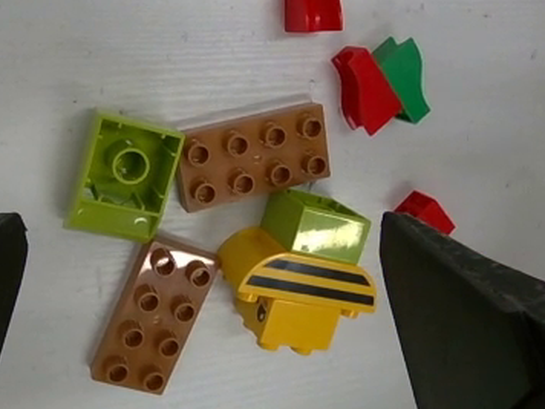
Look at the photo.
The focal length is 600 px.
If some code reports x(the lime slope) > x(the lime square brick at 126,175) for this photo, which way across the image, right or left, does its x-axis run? right
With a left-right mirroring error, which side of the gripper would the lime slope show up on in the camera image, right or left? left
